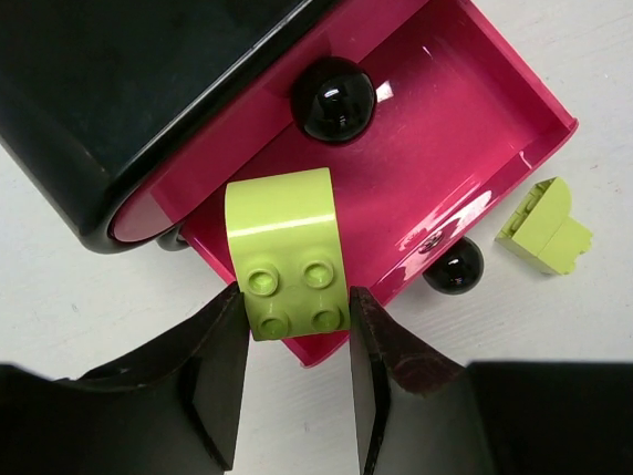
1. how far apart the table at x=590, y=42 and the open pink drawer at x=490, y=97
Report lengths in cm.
13 centimeters.
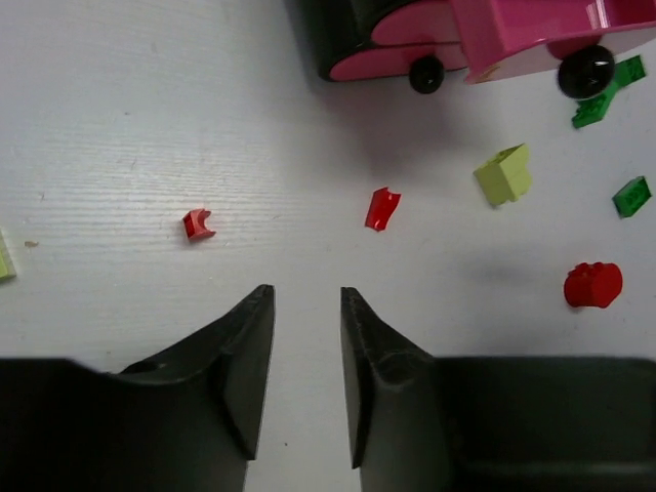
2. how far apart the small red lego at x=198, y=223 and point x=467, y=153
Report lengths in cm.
28 centimeters.
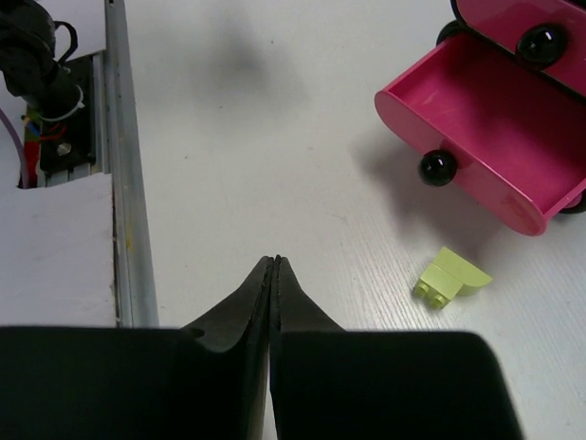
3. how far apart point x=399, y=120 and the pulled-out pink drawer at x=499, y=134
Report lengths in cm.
9 centimeters.
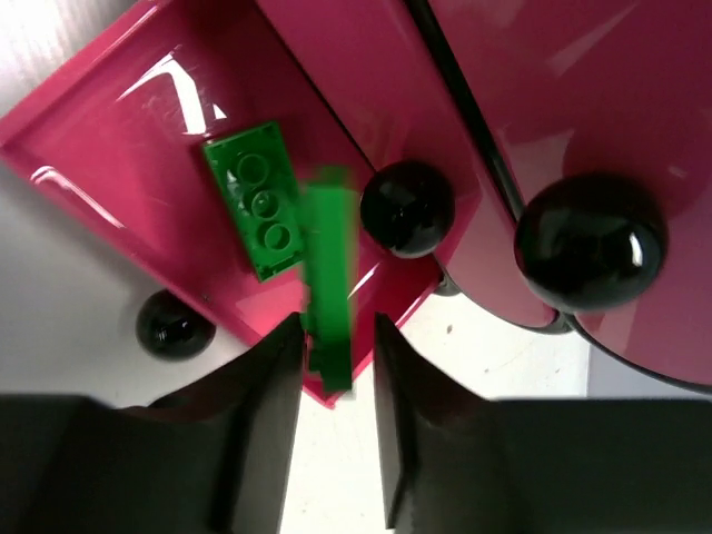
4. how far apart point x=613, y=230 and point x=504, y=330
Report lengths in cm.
30 centimeters.
